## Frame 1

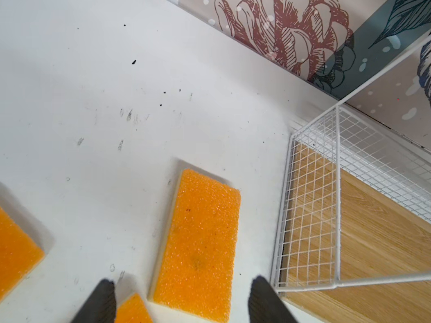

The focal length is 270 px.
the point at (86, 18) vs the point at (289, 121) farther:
The point at (289, 121).
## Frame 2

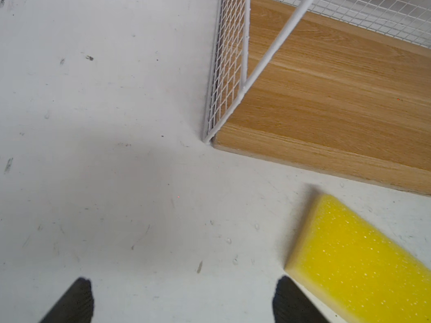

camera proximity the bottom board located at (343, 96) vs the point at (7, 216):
The point at (7, 216).
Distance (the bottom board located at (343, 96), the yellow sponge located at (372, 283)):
0.162 meters.
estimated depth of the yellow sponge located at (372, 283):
0.235 meters.
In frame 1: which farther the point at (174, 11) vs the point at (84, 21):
The point at (174, 11).
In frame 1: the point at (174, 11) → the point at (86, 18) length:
0.140 meters.
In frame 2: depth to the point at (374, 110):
0.305 meters.
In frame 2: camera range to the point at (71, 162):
0.205 meters.
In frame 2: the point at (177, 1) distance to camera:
0.290 meters.
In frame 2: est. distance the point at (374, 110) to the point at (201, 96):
0.181 meters.
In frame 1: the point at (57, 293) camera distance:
0.211 meters.
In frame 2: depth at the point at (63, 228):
0.191 meters.
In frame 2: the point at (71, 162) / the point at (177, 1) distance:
0.201 meters.
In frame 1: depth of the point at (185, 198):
0.272 meters.
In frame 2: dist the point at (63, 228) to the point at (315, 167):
0.210 meters.
